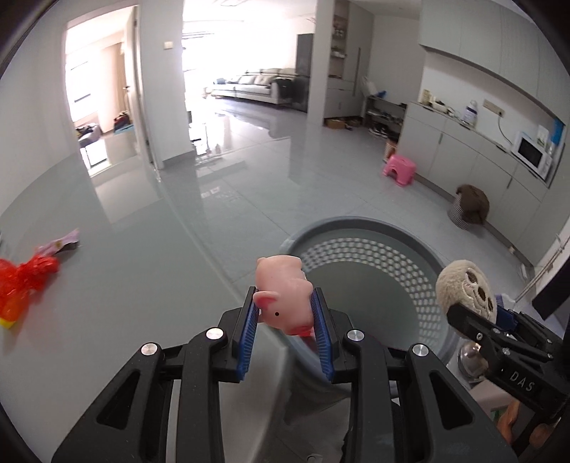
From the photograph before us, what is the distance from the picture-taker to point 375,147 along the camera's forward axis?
8.765 feet

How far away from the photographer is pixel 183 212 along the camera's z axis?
1.475 m

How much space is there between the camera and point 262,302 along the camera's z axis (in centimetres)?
10.6

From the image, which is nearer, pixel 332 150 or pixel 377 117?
pixel 332 150

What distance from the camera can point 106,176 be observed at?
39.1cm

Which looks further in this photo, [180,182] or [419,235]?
[180,182]

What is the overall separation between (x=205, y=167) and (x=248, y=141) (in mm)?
817

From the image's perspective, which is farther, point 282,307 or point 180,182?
point 180,182

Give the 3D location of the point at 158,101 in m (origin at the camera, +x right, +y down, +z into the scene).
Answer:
(-1.222, -1.320, 1.544)

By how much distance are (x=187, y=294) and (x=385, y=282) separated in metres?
0.326

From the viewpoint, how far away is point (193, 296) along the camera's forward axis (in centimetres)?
20.0

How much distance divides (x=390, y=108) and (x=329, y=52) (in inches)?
57.72

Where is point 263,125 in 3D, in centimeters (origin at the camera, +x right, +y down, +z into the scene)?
(-33.2, -175.0, 306.7)

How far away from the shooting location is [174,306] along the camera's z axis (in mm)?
190

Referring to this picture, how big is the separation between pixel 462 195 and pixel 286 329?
2.069m

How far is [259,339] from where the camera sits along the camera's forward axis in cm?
17.5

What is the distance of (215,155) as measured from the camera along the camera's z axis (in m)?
2.210

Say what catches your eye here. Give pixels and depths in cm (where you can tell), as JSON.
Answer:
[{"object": "grey perforated basket", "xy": [374, 228], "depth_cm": 33.6}, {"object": "purple packet", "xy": [62, 244]}, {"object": "red crumpled wrapper", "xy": [25, 281]}, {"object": "grey table", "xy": [125, 285], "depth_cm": 19.7}]
